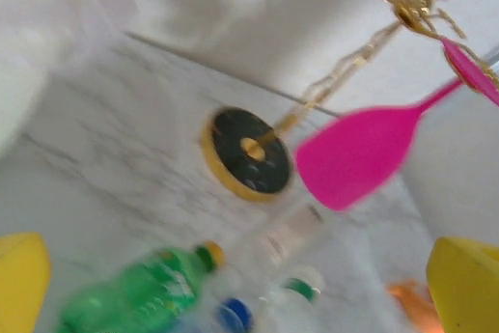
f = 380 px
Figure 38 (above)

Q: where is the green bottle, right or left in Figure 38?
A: Left.
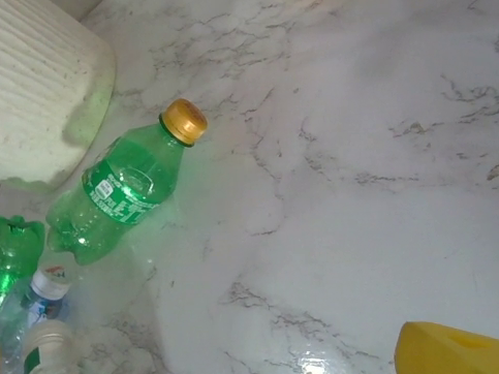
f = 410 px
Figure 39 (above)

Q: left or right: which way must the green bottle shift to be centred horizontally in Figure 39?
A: Right.
